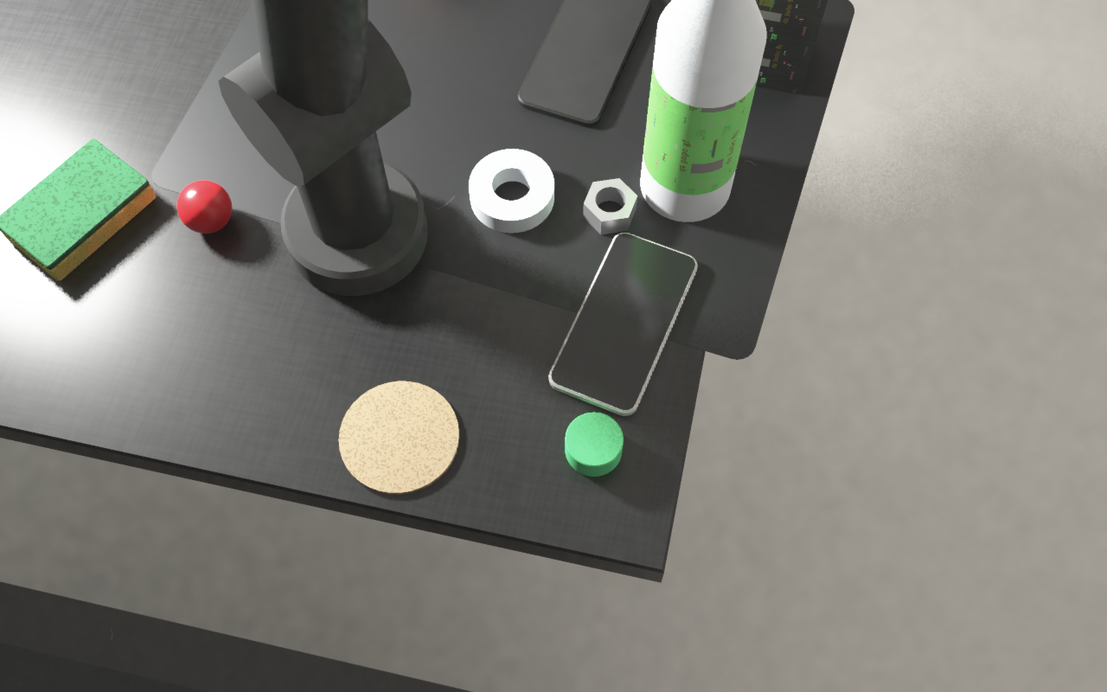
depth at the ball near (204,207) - 922 mm
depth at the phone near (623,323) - 909 mm
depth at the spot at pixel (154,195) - 967 mm
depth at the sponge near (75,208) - 938 mm
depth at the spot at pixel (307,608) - 1570 mm
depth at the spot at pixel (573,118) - 997 mm
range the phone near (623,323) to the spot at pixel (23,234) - 482 mm
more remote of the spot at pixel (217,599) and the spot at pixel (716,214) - the spot at pixel (217,599)
